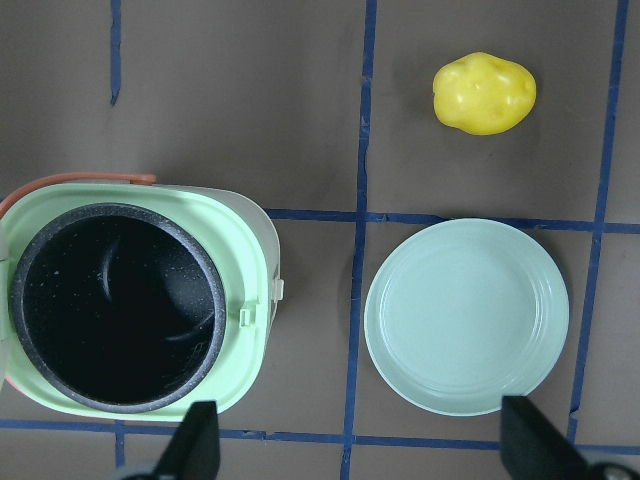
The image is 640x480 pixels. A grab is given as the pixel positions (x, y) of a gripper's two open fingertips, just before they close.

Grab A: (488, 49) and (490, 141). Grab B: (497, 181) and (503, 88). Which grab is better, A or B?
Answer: A

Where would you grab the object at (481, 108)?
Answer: [[463, 144], [493, 49]]

